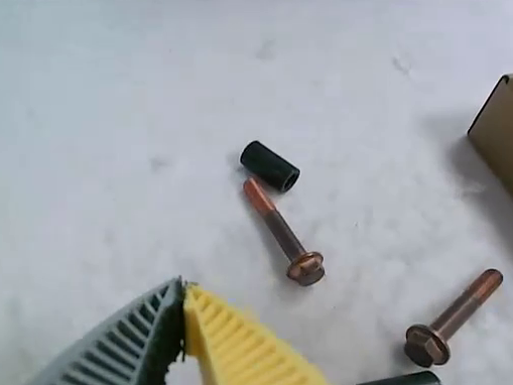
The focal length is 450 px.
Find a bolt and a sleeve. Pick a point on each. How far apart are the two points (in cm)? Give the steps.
Bolt: at (284, 235), depth: about 26.2 cm
Sleeve: at (271, 165), depth: about 29.1 cm
Gap in the image plane: about 4.2 cm
Depth gap = 29.1 - 26.2 = 2.9 cm
Distance = sqrt(gap in the image plane^2 + depth gap^2) = sqrt(4.2^2 + 2.9^2) = 5.1 cm
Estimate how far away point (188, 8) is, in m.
0.431
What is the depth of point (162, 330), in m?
0.108
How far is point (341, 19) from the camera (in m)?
0.420
